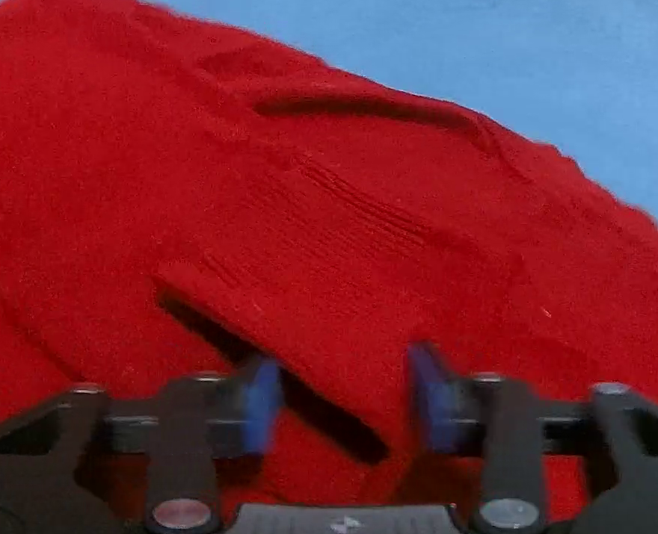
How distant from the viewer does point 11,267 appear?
0.457ft

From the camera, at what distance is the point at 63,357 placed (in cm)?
13.3

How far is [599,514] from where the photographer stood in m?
0.058

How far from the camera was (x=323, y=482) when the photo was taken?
13.1 cm

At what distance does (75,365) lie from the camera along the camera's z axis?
0.132m

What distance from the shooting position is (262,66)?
0.750ft
